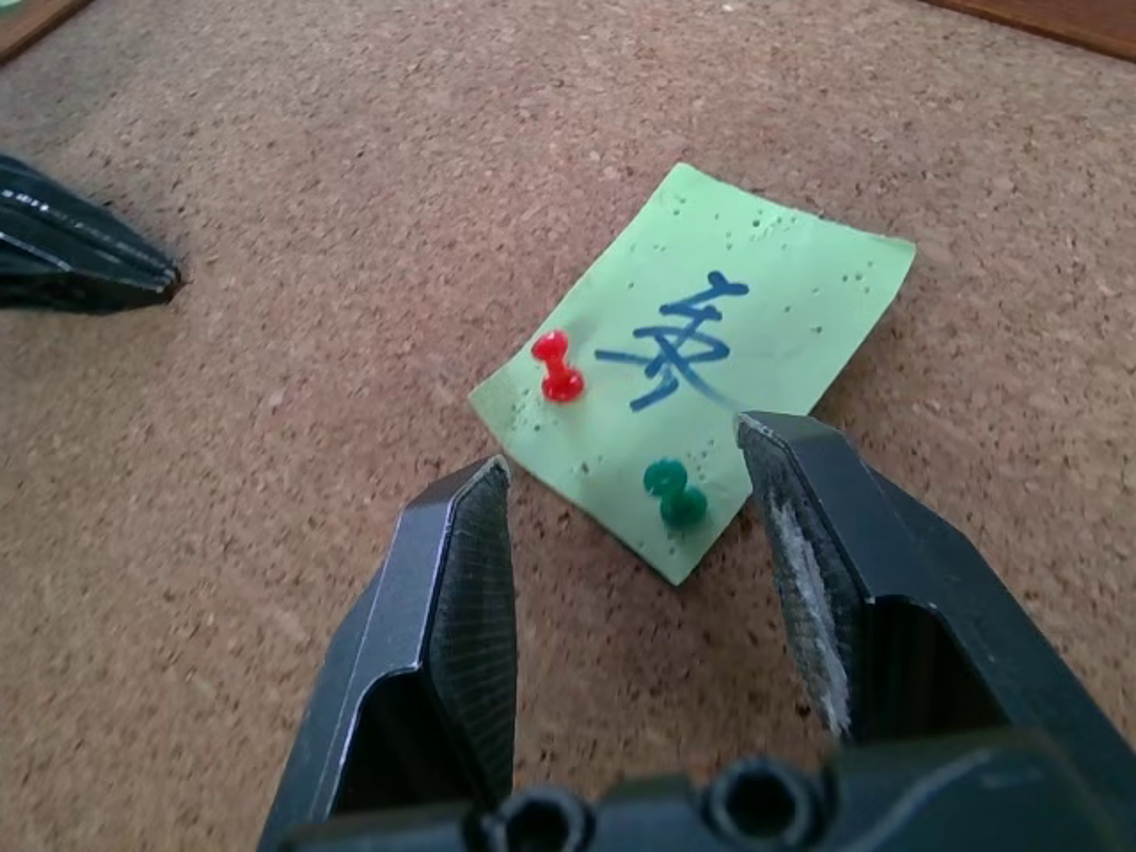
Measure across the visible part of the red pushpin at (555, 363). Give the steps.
True size ≈ 1.3 cm
Opposite edges: (545, 334), (568, 401)
Size in the image = sqrt((568 - 545)^2 + (401 - 334)^2) = 71 px
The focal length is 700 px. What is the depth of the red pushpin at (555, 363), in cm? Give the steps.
Depth = focal length * true size / size in the image = 700 * 1.3 / 71 = 12.8 cm
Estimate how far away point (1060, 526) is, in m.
0.111
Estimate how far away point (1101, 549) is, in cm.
10.8
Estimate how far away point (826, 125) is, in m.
0.154
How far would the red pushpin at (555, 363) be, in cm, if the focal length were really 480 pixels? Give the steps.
Depth = focal length * true size / size in the image = 480 * 1.3 / 71 = 8.8 cm
